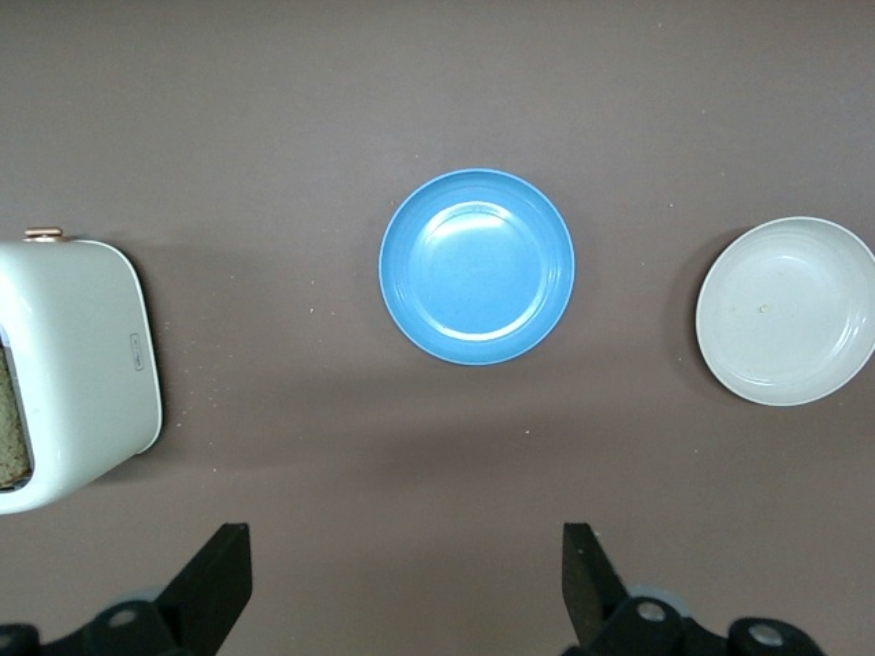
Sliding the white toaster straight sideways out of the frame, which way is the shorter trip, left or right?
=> Left
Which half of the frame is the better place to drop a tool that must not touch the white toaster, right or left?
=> Right
